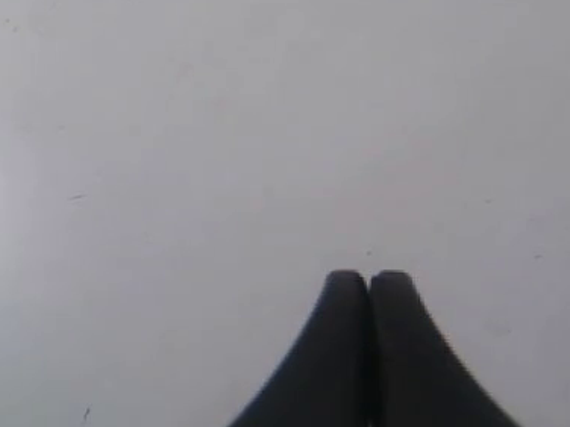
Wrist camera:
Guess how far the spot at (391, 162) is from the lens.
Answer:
roughly 467 millimetres
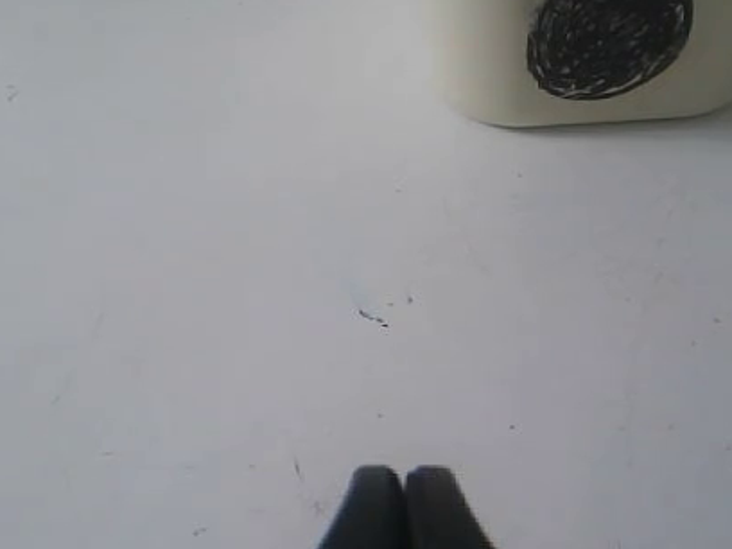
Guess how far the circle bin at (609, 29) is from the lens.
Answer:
roughly 354 millimetres
